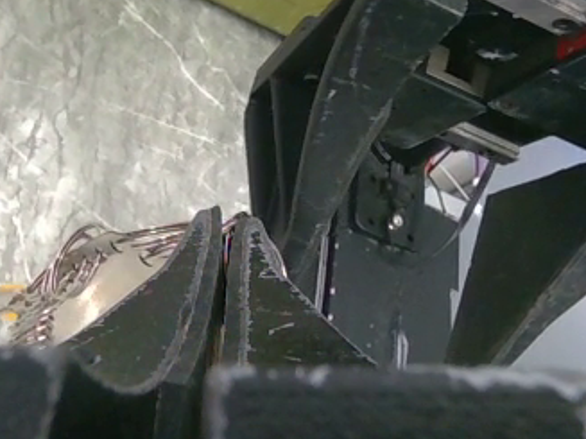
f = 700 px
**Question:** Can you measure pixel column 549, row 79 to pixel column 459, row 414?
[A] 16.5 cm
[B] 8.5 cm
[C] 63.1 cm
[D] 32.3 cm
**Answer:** [A] 16.5 cm

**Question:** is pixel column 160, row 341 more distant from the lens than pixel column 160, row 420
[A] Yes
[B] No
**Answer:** [A] Yes

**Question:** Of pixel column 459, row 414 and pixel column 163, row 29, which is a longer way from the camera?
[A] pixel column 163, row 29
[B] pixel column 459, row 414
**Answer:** [A] pixel column 163, row 29

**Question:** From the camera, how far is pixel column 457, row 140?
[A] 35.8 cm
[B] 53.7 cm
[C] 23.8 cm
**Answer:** [C] 23.8 cm

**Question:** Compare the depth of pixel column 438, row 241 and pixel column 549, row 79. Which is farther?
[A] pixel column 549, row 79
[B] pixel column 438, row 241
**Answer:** [B] pixel column 438, row 241

